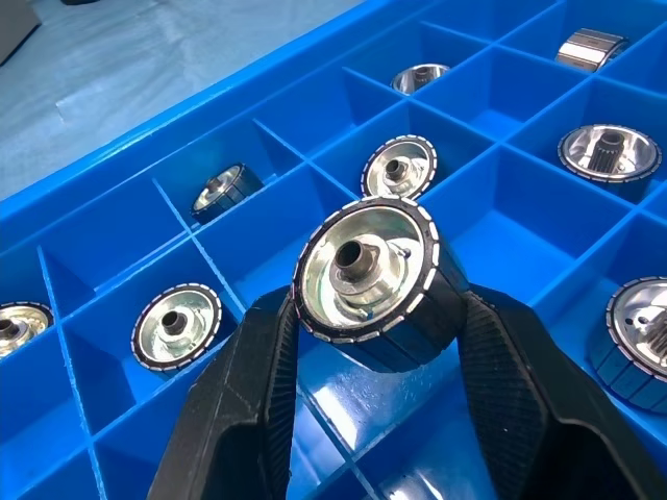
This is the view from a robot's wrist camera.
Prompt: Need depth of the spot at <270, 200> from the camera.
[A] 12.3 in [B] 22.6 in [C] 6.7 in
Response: [C]

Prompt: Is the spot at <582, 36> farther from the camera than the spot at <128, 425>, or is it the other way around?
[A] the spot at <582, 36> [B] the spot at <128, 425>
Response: [A]

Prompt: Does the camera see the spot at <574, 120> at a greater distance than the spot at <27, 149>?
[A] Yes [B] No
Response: [B]

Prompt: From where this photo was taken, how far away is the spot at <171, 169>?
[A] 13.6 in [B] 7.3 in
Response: [B]

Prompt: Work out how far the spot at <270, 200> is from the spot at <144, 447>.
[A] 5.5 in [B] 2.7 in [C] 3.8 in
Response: [C]

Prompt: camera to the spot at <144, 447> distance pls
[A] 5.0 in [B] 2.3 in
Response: [A]

